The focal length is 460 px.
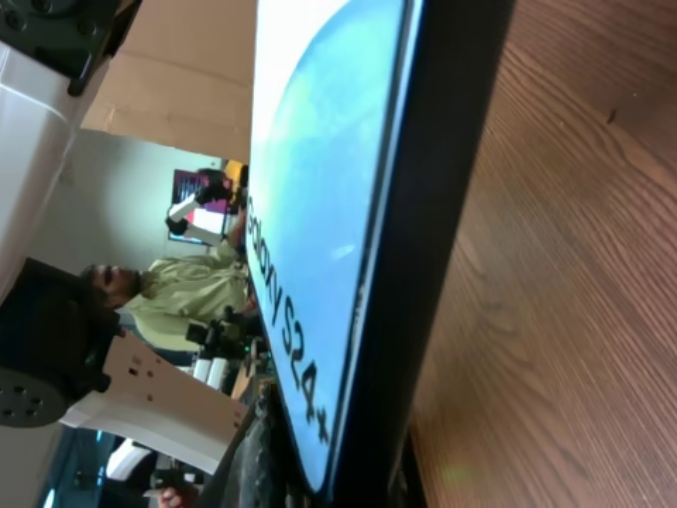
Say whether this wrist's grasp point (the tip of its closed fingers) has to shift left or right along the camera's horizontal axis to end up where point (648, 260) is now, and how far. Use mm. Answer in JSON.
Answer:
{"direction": "right", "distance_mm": 187}

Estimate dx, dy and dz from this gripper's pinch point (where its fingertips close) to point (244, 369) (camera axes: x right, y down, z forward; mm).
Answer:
(-347, 397, 1607)

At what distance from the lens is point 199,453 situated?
1.221ft

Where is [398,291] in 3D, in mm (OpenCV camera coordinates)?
(5, 3, 42)

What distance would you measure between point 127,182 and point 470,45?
368.2cm

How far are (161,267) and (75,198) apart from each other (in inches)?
70.53

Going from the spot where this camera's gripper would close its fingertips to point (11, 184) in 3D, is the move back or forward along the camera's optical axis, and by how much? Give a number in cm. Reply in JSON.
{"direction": "forward", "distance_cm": 12.0}

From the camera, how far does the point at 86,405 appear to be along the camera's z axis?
31.4 centimetres

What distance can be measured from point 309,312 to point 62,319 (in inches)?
12.17

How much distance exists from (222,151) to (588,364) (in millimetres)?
662

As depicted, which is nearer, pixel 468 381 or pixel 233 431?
pixel 233 431

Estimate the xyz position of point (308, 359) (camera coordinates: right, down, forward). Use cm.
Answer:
(-0.4, 1.4, 6.1)

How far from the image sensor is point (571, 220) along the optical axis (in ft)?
1.105

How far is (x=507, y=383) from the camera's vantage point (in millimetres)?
373

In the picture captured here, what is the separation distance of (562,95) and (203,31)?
0.596 m

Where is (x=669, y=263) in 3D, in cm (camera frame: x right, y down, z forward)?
(18.4, 0.5, 26.5)

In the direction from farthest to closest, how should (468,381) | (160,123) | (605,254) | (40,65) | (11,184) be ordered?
(160,123) → (468,381) → (605,254) → (11,184) → (40,65)

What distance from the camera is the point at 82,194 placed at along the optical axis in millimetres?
3280

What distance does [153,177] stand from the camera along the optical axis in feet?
10.954

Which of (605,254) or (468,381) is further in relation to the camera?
(468,381)

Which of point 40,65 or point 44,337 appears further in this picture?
point 44,337

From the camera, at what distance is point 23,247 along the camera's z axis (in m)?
0.247

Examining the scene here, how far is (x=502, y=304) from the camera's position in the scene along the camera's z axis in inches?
15.54

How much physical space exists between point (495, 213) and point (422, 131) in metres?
0.411

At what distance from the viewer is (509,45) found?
0.446 metres

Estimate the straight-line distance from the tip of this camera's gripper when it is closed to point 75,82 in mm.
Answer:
171

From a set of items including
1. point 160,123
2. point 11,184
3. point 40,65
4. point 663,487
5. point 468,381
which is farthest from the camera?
point 160,123
